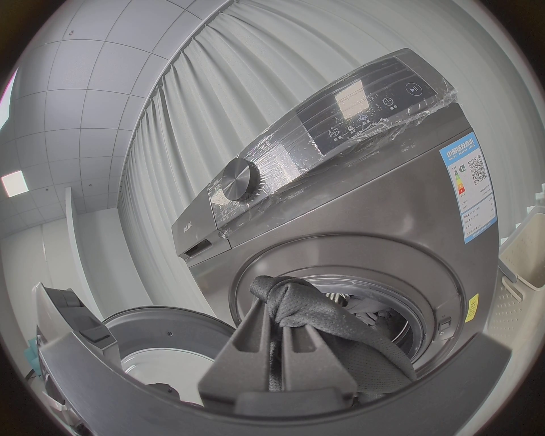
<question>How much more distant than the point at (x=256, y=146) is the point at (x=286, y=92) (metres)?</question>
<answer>0.461</answer>
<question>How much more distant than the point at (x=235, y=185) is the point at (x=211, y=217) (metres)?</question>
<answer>0.053</answer>
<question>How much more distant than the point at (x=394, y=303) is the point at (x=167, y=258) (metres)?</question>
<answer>1.316</answer>
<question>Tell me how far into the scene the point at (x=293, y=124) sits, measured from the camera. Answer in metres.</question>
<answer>0.160</answer>
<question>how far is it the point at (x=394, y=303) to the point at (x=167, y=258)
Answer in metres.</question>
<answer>1.956</answer>
